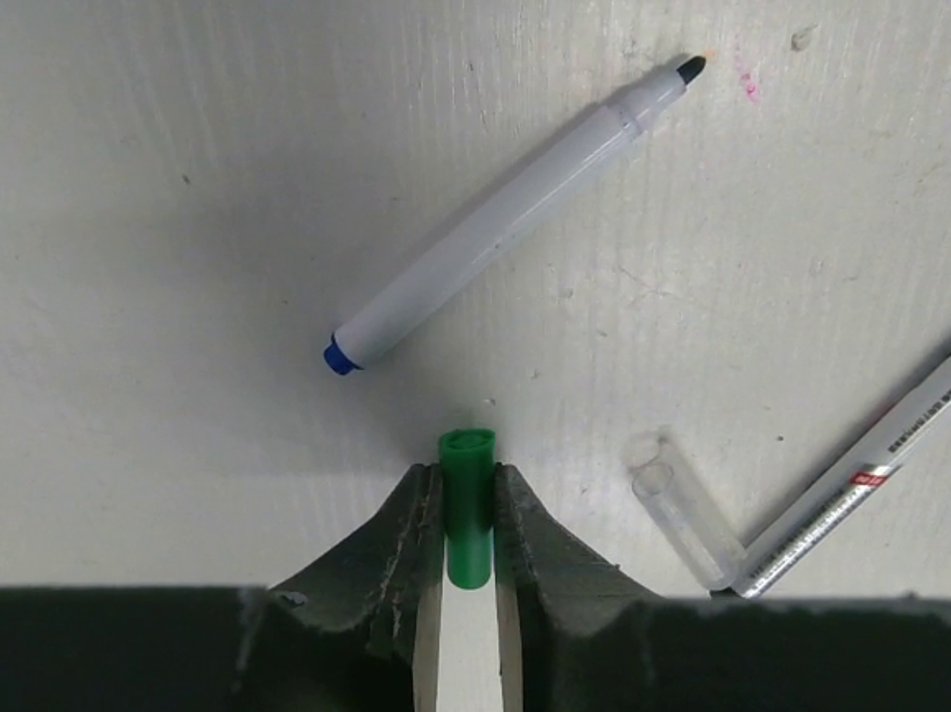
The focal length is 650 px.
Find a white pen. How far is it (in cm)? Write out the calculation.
Position in the image: (606, 134)
Endpoints: (329, 365), (697, 56)
Apparent size = √((697 - 329)² + (365 - 56)²) = 481 px
Real size ≈ 8.7 cm
Distance from the camera = focal length × real size / apparent size = 650 × 8.7 / 481 = 11.8 cm
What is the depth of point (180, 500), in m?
0.15
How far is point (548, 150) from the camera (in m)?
0.12
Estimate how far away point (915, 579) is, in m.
0.18
